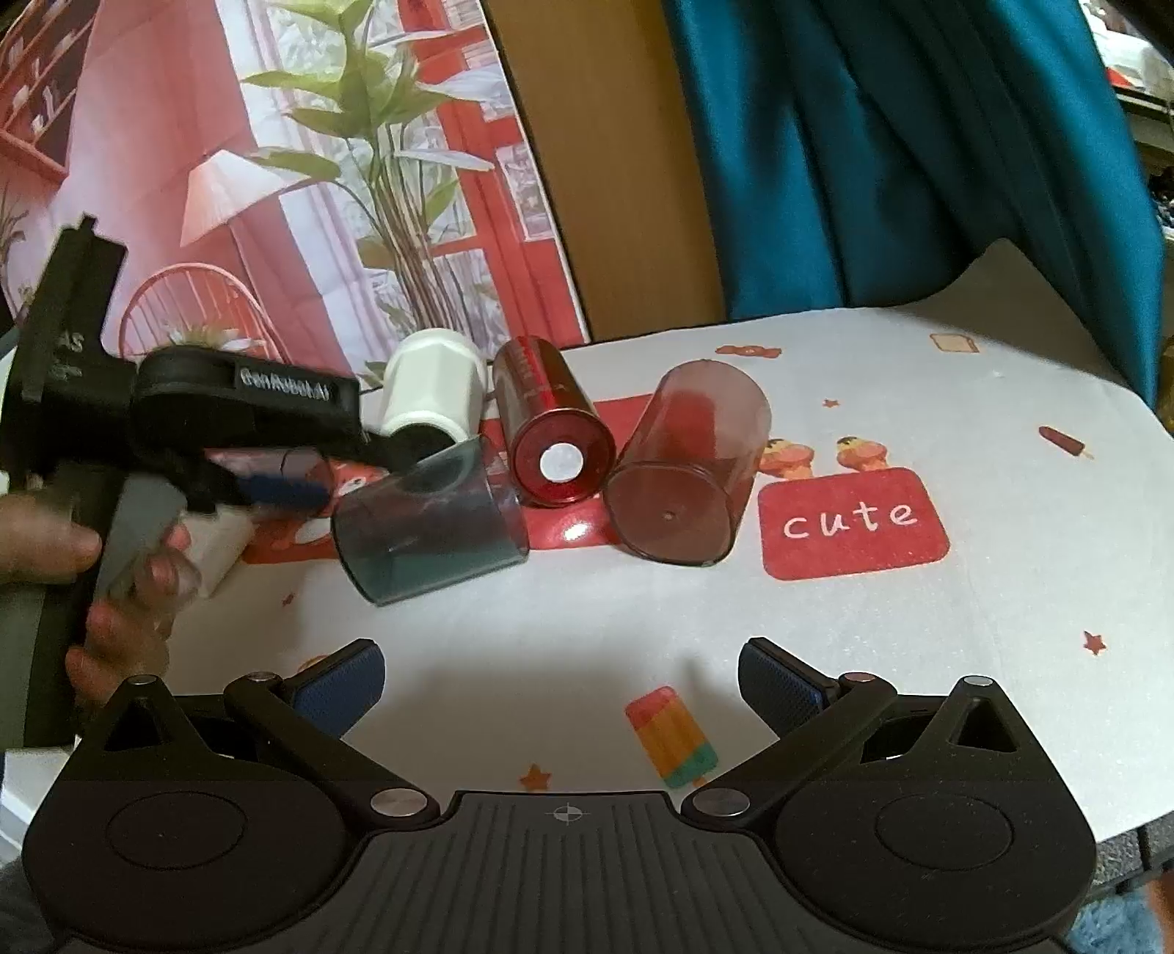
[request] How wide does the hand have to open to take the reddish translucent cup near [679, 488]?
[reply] In reality, the reddish translucent cup near [679, 488] is 0.061 meters wide.
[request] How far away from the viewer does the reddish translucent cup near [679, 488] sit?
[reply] The range from the camera to the reddish translucent cup near [679, 488] is 0.232 meters.
